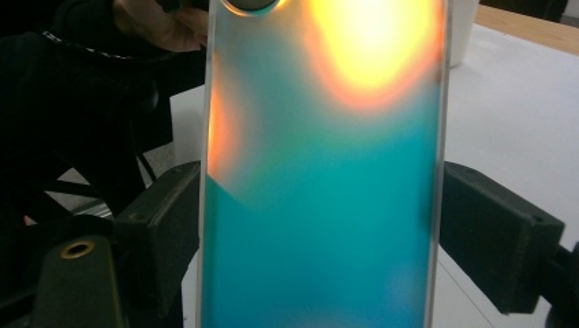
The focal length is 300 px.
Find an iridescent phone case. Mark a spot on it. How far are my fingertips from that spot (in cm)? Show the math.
Where the fingertips would meet: at (312, 181), depth ≈ 11.2 cm
Iridescent phone case: at (327, 78), depth ≈ 7.6 cm
Ahead = object depth - fingertip depth = 7.6 - 11.2 = -3.6 cm
Right of the fingertips ≈ 0.1 cm
Down from the fingertips ≈ -2.8 cm
Total distance = √(ahead² + right² + down²) = √((-3.6)² + 0.1² + (-2.8)²) = 4.6 cm
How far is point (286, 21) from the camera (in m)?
0.076
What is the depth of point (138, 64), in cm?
28.0
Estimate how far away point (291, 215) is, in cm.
7.8
